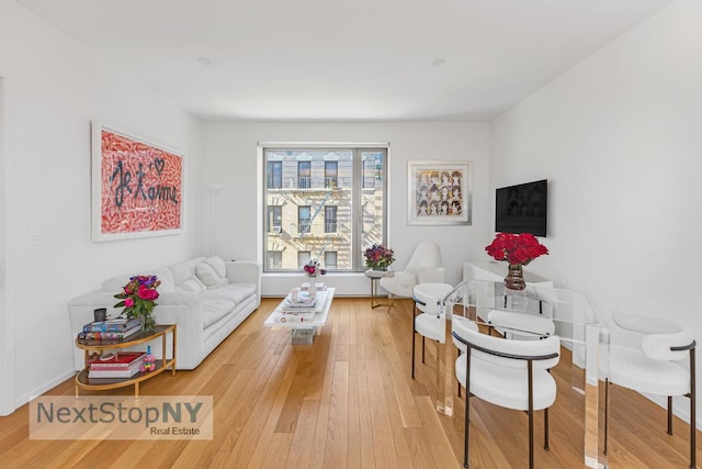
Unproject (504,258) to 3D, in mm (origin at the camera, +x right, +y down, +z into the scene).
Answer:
(1123, 177, 2406)

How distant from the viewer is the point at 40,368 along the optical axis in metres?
2.50

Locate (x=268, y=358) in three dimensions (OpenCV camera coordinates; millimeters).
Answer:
(-801, 1198, 3170)

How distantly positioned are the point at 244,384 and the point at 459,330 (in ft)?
6.01

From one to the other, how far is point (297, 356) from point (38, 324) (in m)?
2.05

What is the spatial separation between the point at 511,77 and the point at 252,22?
106 inches

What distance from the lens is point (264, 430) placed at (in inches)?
82.7

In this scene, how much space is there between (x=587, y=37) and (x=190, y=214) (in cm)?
506

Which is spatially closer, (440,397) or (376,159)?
(440,397)

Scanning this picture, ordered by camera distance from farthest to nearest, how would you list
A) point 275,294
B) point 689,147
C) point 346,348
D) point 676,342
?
point 275,294 > point 346,348 > point 689,147 > point 676,342

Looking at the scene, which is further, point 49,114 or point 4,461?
point 49,114

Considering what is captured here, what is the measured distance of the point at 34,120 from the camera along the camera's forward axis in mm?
2436

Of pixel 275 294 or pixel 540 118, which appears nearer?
pixel 540 118

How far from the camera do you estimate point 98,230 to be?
3.01 m

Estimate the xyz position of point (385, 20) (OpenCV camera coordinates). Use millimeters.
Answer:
(263, -1631, 2500)

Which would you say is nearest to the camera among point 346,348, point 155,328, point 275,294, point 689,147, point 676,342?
point 676,342

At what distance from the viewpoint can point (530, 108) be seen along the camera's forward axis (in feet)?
13.4

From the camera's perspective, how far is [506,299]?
246 cm

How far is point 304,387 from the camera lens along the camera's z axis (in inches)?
104

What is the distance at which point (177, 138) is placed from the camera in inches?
175

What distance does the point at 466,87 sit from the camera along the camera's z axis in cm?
381

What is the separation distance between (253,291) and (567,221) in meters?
3.89

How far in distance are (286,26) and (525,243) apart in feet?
8.04
